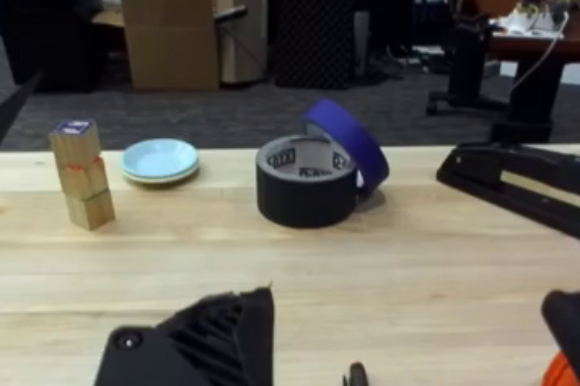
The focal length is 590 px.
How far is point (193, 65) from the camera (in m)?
3.145
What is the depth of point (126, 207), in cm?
56.4
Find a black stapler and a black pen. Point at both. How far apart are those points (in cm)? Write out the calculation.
Black stapler: pixel (567, 189), depth: about 50.7 cm
Black pen: pixel (354, 383), depth: about 37.2 cm
Gap across the image: about 24.3 cm
Depth gap = 50.7 - 37.2 = 13.5 cm
Distance = sqrt(gap across the image^2 + depth gap^2) = sqrt(24.3^2 + 13.5^2) = 27.8 cm
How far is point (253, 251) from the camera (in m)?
0.503
